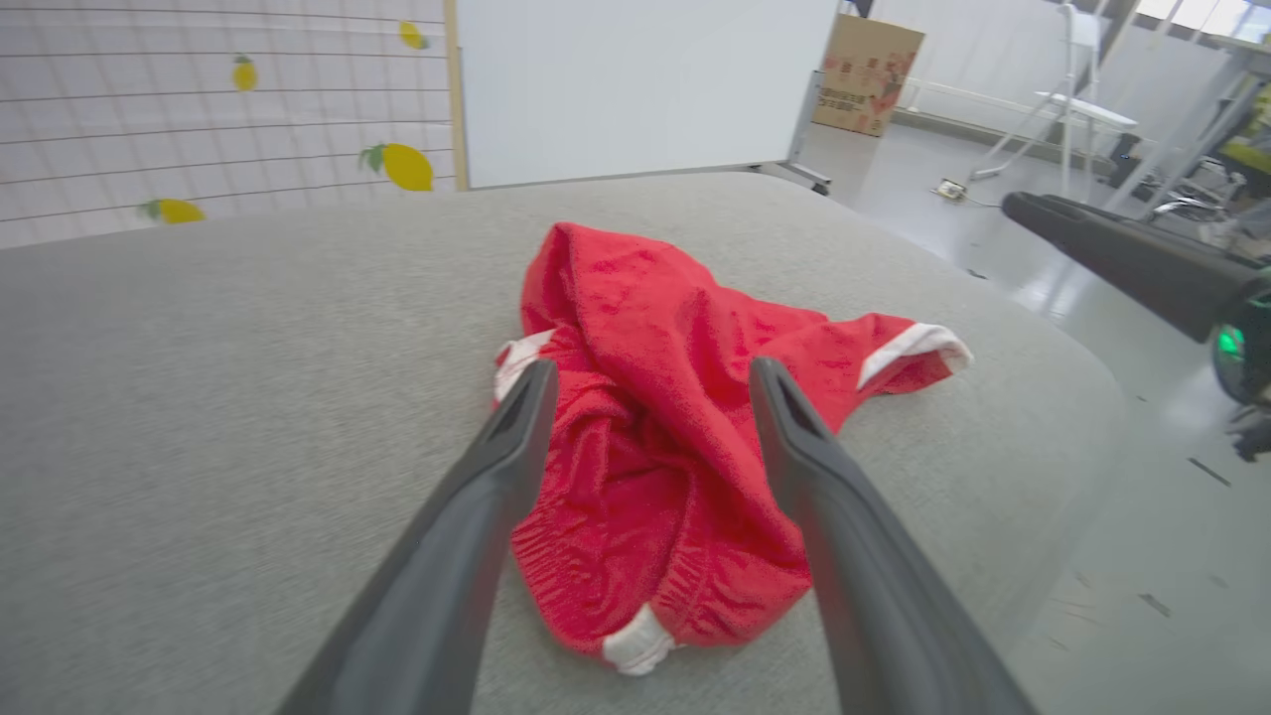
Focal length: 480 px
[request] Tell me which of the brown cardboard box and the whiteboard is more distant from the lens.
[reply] The brown cardboard box
